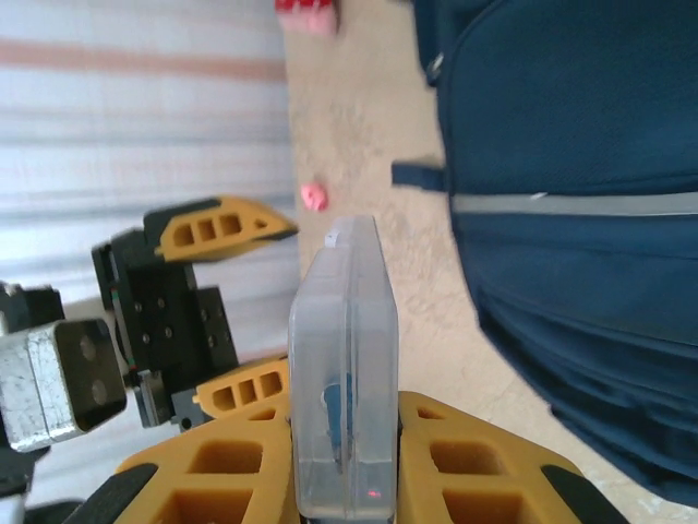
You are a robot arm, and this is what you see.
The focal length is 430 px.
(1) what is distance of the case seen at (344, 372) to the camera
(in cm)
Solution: 6.9 centimetres, roughly.
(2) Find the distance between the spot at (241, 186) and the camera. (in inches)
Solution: The camera is 29.4 inches from the spot at (241, 186).
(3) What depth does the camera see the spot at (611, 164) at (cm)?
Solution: About 17.9 centimetres.
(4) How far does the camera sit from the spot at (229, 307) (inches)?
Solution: The depth is 30.8 inches.
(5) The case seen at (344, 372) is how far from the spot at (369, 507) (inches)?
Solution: Roughly 0.9 inches in a straight line.
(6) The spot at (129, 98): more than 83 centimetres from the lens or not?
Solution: no
